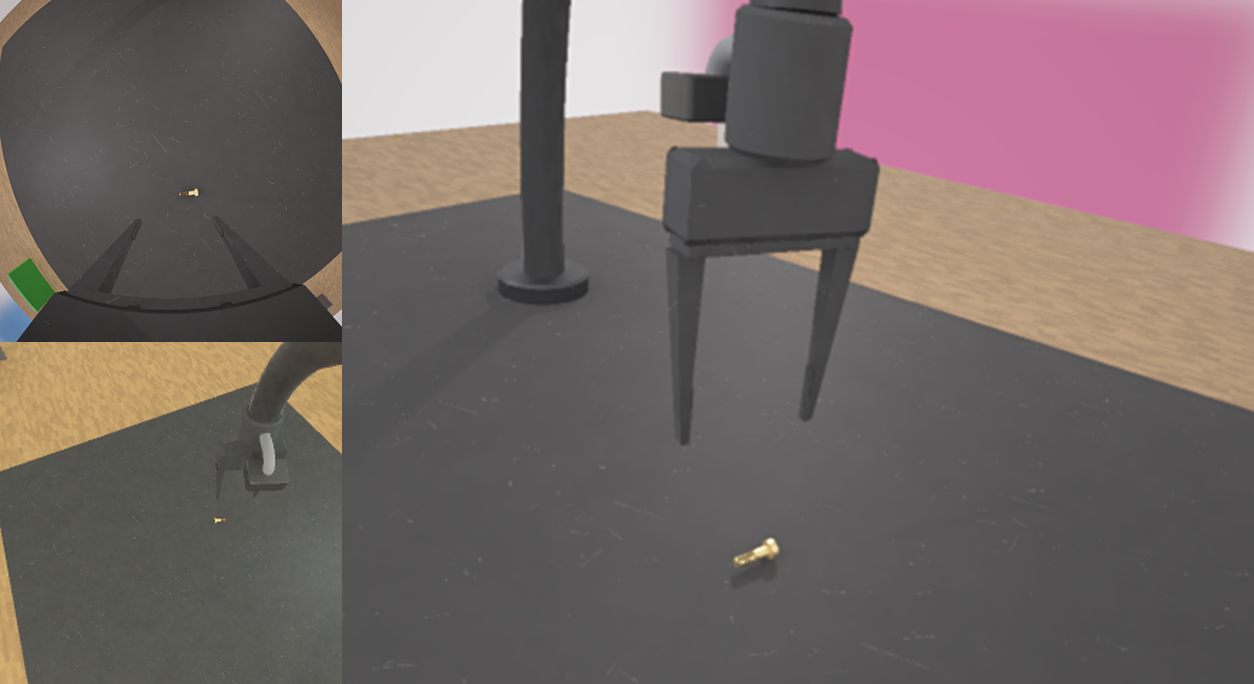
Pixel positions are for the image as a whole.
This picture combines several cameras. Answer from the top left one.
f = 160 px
What's the left-right, up-down, front-back correction to get the jaws on the bolt, in inches? Roughly is fine. Answer: 1 right / 0 up / 4 forward
